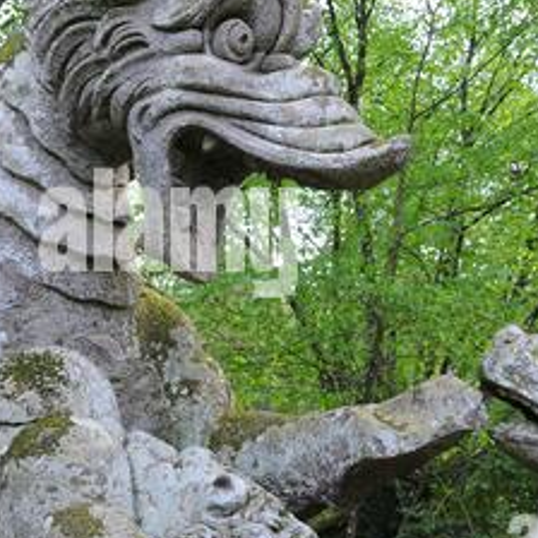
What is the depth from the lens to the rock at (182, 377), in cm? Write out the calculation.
Edges: (171, 299), (171, 443)
True span parallel to the image plane ~ 35.5 cm
Span in pixels = 443 - 299 = 144 px
Focal length ~ 1170 px
Distance from the camera = focal length * true span / span in pixels = 1170 * 35.5 / 144 = 288.4 cm
